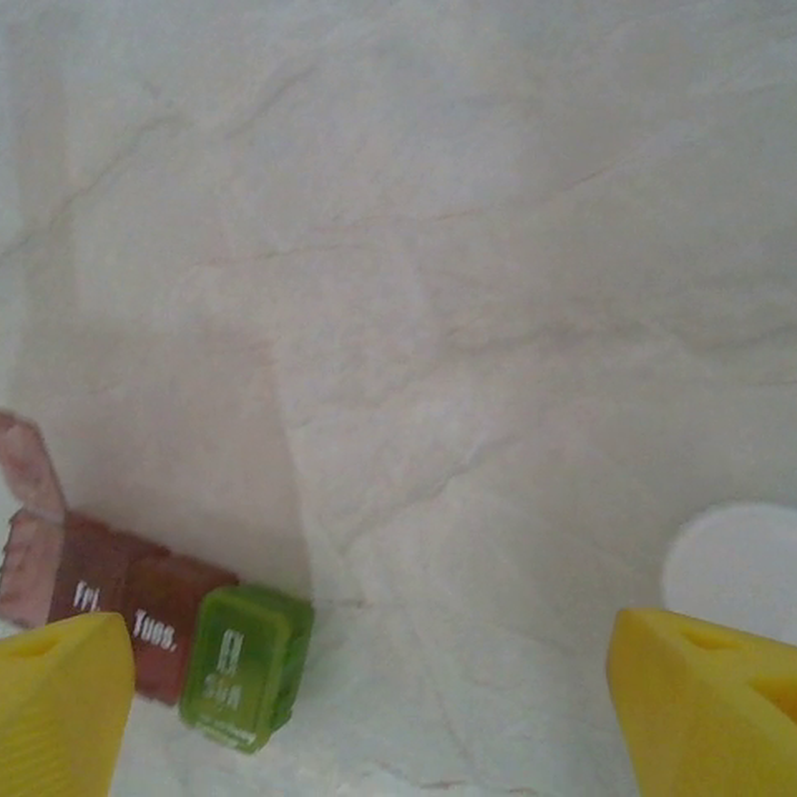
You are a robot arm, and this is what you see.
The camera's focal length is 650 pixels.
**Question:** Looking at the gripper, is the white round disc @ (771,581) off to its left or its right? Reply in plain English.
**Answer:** Right.

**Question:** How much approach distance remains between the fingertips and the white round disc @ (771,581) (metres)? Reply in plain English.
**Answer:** Still 0.053 m.

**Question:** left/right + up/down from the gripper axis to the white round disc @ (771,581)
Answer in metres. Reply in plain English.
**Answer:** It's 0.098 m to the right and 0.035 m down in the gripper's frame.

